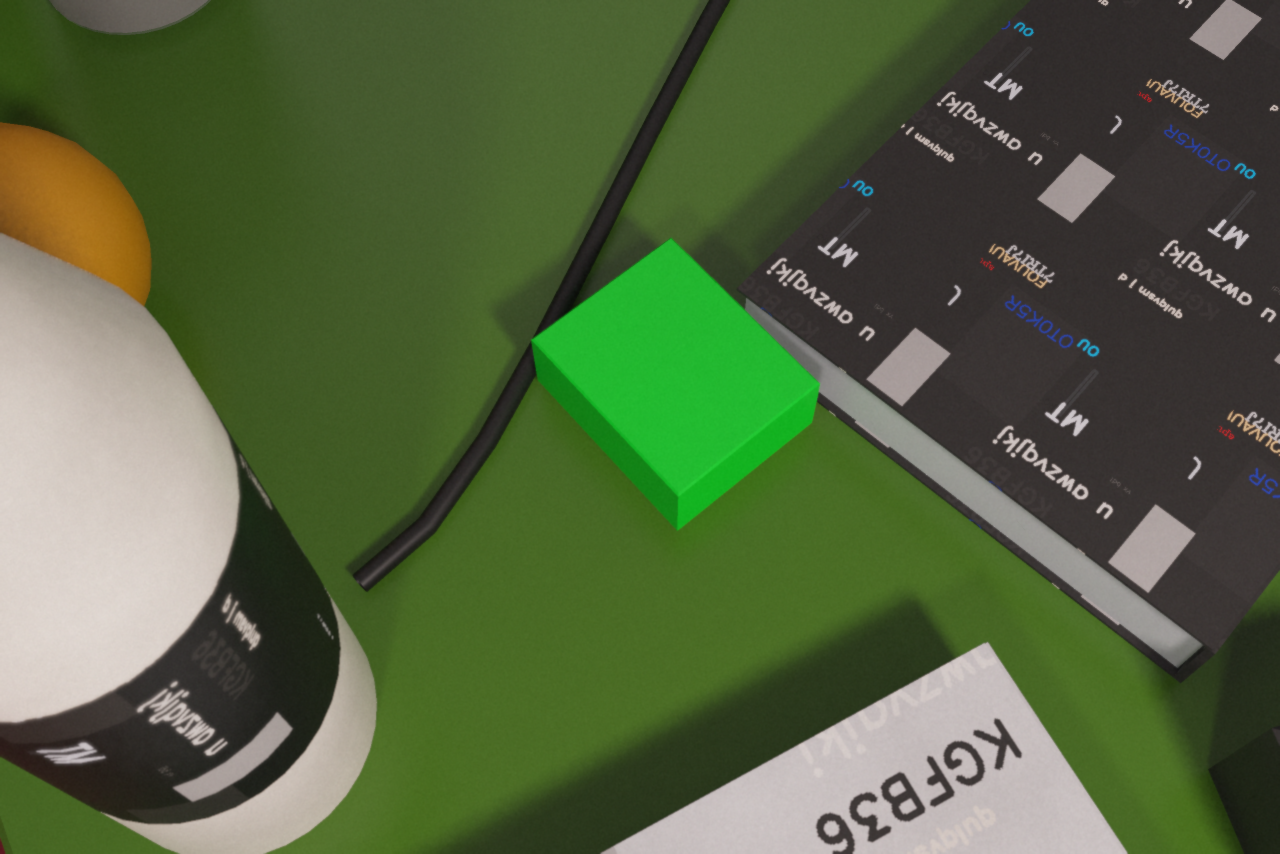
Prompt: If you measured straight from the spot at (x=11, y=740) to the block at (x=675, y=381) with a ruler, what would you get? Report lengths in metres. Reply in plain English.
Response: That's roughly 0.162 m.

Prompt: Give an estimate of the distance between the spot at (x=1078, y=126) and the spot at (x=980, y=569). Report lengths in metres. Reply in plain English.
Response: That's roughly 0.111 m.

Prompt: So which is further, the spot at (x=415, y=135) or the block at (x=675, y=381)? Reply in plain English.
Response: That would be the spot at (x=415, y=135).

